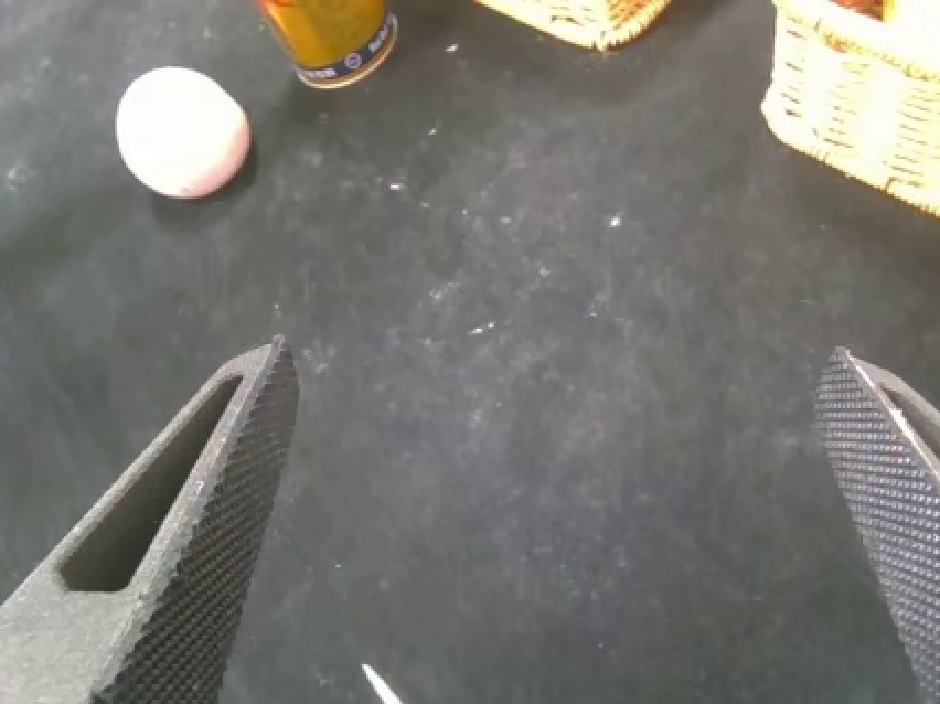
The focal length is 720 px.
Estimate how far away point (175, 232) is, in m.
0.399
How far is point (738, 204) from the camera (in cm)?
29.9
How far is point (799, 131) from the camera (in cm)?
29.4
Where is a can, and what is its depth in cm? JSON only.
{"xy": [347, 40], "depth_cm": 38.3}
